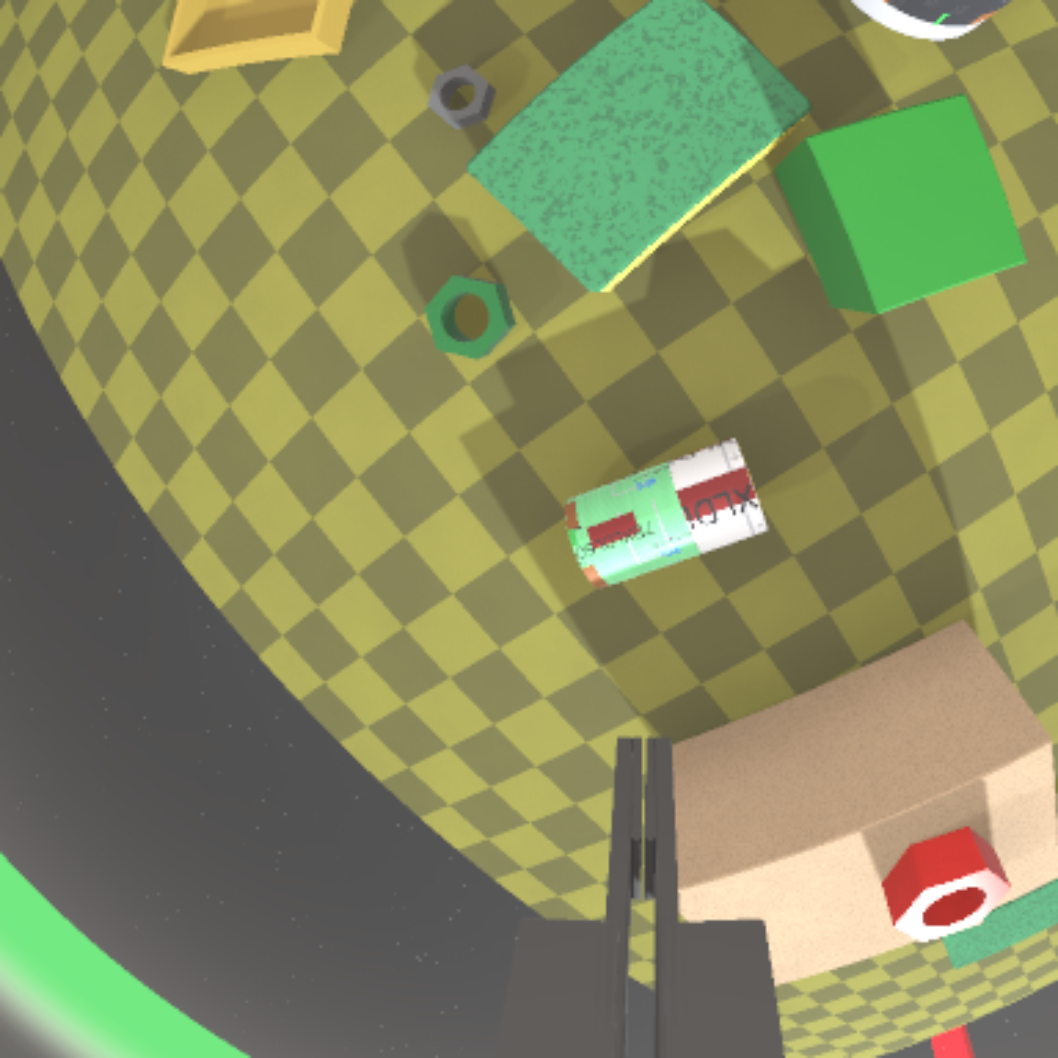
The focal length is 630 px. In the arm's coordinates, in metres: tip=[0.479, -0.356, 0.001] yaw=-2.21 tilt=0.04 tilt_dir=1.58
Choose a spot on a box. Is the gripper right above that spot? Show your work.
Box: at (861, 797)
Spot straight below the gripper: (654, 558)
Error right in the picture ≈ 0.072 m
Error up in the picture ≈ -0.074 m
Picture right, in the arm's axes = (cos(yaw), sin(yaw)) = (cos(-2.21), sin(-2.21)) = (-0.597, -0.803)
Picture up, in the arm's axes = (-sin(yaw), cos(yaw)) = (0.803, -0.597)
Move = error right × picture right + error up × picture up = 0.072 × (-0.597, -0.803) + (-0.074) × (0.803, -0.597) = (-0.102, -0.014) m
Target = tip + move = (0.479, -0.356) + (-0.102, -0.014) = (0.377, -0.370) m
Distance to move = √((-0.102)² + (-0.014)²) = 0.103 m
Lined up (within 0.02 m)? 0.103 ≥ 0.02, so no
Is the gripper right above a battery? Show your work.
Battery: at (665, 513)
Spot straight below the gripper: (654, 558)
Error right in the picture ≈ 0.004 m
Error up in the picture ≈ 0.015 m
Picture right, in the arm's axes = (cos(yaw), sin(yaw)) = (cos(-2.21), sin(-2.21)) = (-0.597, -0.803)
Picture up, in the arm's axes = (-sin(yaw), cos(yaw)) = (0.803, -0.597)
Move = error right × picture right + error up × picture up = 0.004 × (-0.597, -0.803) + 0.015 × (0.803, -0.597) = (0.010, -0.012) m
Target = tip + move = (0.479, -0.356) + (0.010, -0.012) = (0.489, -0.368) m
Distance to move = √(0.010² + (-0.012)²) = 0.016 m
Lined up (within 0.02 m)? 0.016 < 0.02, so yes
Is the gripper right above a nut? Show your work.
Nut: at (447, 326)
Spot straight below the gripper: (654, 558)
Error right in the picture ≈ -0.070 m
Error up in the picture ≈ 0.074 m
Picture right, in the arm's axes = (cos(yaw), sin(yaw)) = (cos(-2.21), sin(-2.21)) = (-0.597, -0.803)
Picture up, in the arm's axes = (-sin(yaw), cos(yaw)) = (0.803, -0.597)
Move = error right × picture right + error up × picture up = -0.070 × (-0.597, -0.803) + 0.074 × (0.803, -0.597) = (0.101, 0.012) m
Target = tip + move = (0.479, -0.356) + (0.101, 0.012) = (0.580, -0.344) m
Distance to move = √(0.101² + 0.012²) = 0.102 m
Lined up (within 0.02 m)? 0.102 ≥ 0.02, so no
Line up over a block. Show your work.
Block: at (902, 205)
Spot straight below the gripper: (654, 558)
Error right in the picture ≈ 0.065 m
Error up in the picture ≈ 0.110 m
Picture right, in the arm's axes = (cos(yaw), sin(yaw)) = (cos(-2.21), sin(-2.21)) = (-0.597, -0.803)
Picture up, in the arm's axes = (-sin(yaw), cos(yaw)) = (0.803, -0.597)
Move = error right × picture right + error up × picture up = 0.065 × (-0.597, -0.803) + 0.110 × (0.803, -0.597) = (0.050, -0.118) m
Target = tip + move = (0.479, -0.356) + (0.050, -0.118) = (0.529, -0.474) m
Distance to move = √(0.050² + (-0.118)²) = 0.128 m
Lined up before the move (within 0.02 m)? 0.128 ≥ 0.02, so no
